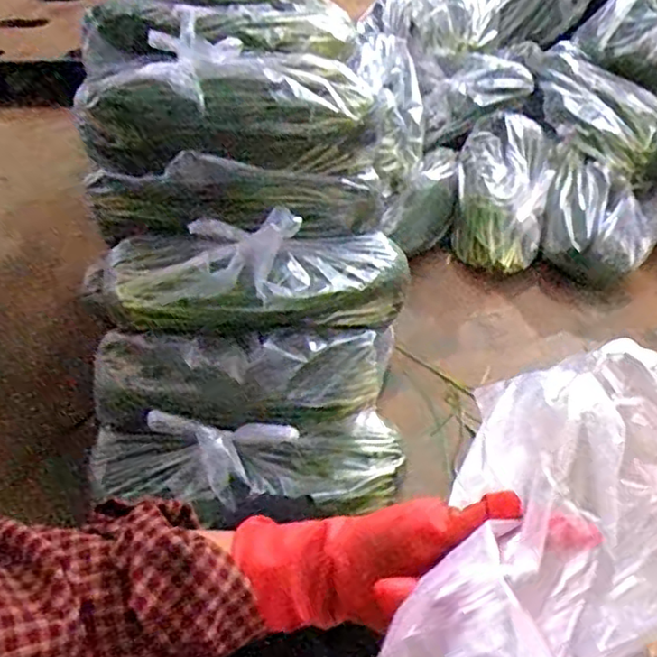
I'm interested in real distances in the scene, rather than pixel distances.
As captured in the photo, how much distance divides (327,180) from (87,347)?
0.413 m

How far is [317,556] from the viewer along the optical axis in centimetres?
39.0

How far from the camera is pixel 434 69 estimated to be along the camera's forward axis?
1555 millimetres

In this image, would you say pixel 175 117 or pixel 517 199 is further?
pixel 517 199

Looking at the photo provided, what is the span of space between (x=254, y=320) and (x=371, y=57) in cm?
85.3

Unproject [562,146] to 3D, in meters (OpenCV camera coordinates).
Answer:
(0.500, -0.388, 1.391)

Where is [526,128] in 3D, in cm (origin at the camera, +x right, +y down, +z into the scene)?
(43.0, -43.4, 141.4)

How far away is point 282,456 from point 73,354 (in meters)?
0.335

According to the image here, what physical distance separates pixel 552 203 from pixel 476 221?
160mm

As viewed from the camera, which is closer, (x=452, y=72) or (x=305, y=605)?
(x=305, y=605)

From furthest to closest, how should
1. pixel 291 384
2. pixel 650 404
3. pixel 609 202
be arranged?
1. pixel 609 202
2. pixel 291 384
3. pixel 650 404

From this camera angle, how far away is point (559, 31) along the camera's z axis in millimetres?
1629

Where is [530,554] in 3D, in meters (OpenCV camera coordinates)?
(0.104, 0.116, 0.335)

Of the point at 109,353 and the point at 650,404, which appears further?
the point at 109,353

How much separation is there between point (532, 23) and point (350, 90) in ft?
3.018

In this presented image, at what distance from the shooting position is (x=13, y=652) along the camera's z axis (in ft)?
1.027

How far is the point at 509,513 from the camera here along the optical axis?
1.188ft

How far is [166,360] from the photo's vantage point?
86.7 cm

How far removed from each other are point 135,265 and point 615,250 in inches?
36.19

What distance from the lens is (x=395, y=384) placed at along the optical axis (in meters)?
1.133

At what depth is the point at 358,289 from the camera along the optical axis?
900mm

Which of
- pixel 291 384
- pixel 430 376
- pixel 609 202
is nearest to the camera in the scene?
pixel 291 384

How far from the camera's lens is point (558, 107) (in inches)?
55.94
